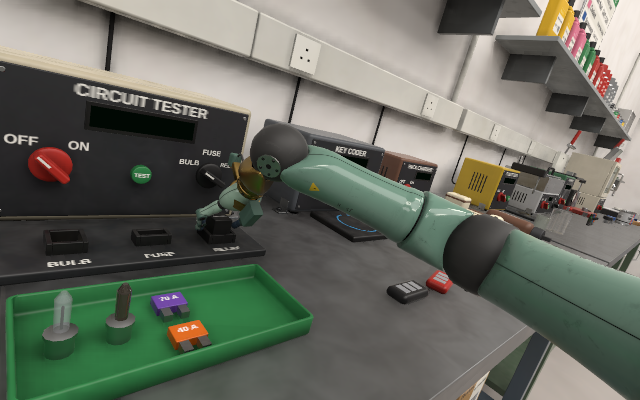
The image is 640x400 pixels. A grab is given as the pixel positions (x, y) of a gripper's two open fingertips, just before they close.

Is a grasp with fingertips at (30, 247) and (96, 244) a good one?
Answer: Yes

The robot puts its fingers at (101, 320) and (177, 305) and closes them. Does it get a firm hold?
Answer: No

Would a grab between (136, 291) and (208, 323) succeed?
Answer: No

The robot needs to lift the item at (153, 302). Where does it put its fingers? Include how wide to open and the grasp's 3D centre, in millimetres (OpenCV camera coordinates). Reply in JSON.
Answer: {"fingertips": [[142, 313], [196, 303]], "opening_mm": 52, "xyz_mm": [-147, 107, 337]}

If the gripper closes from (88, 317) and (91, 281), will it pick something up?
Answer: No

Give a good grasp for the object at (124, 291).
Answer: [[82, 318], [156, 316]]

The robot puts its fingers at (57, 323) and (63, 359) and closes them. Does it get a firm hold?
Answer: Yes

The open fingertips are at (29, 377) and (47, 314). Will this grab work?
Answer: No

